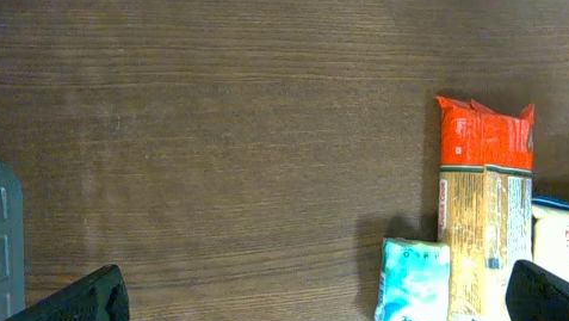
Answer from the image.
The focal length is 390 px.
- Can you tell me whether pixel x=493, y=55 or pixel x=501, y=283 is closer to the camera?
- pixel x=501, y=283
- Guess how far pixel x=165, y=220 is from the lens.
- 32.4 centimeters
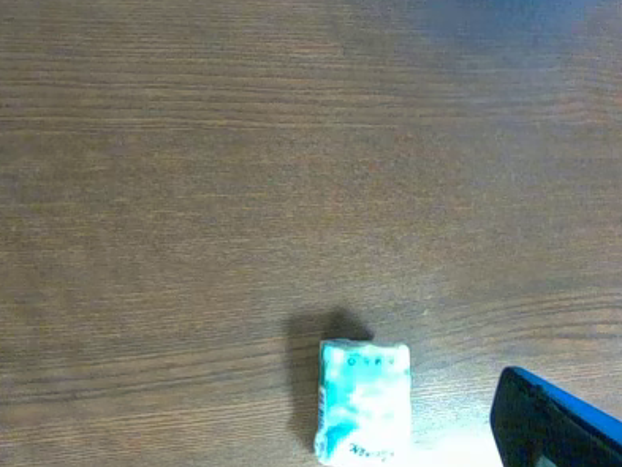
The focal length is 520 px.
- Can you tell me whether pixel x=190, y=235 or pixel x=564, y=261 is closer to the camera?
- pixel x=190, y=235
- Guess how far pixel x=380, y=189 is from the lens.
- 37.1 centimeters
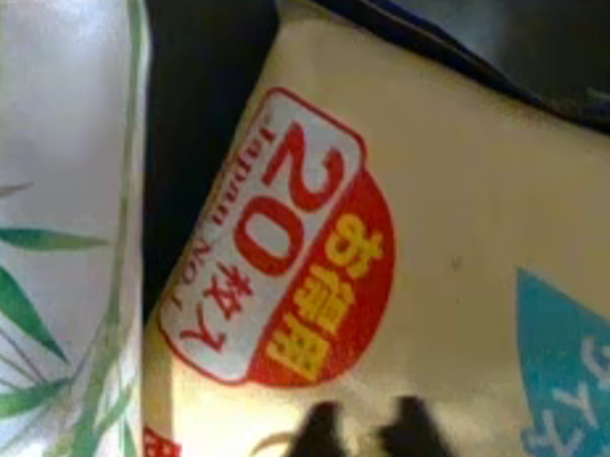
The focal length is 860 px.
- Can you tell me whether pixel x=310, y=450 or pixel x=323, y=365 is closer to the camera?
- pixel x=310, y=450
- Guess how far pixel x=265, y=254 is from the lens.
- 11.6 centimeters
